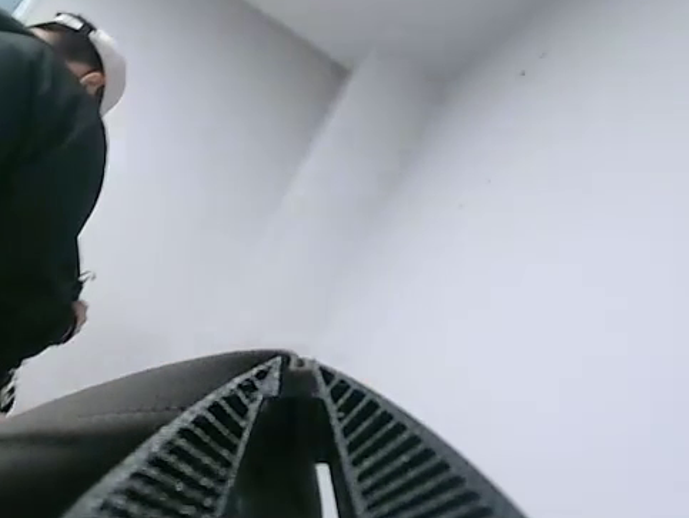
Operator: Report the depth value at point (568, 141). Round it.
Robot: 100 centimeters
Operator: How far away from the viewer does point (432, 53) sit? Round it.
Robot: 177 centimeters
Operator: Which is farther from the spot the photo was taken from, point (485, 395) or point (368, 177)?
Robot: point (368, 177)
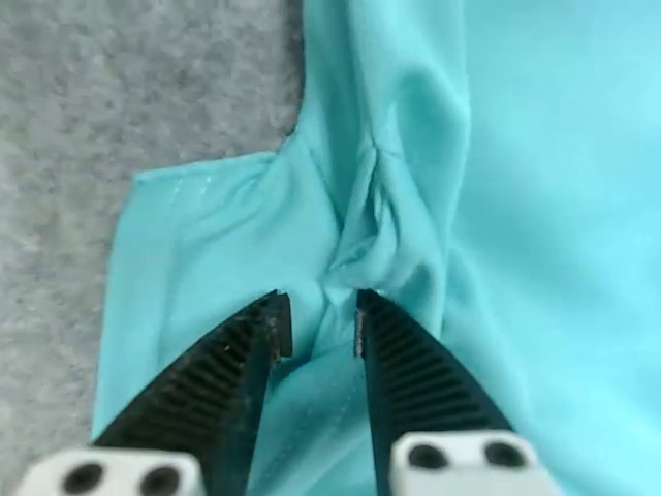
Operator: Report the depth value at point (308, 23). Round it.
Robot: 10 centimeters
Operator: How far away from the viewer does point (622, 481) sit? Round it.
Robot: 15 centimeters
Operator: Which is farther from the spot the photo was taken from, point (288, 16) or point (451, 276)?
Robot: point (451, 276)
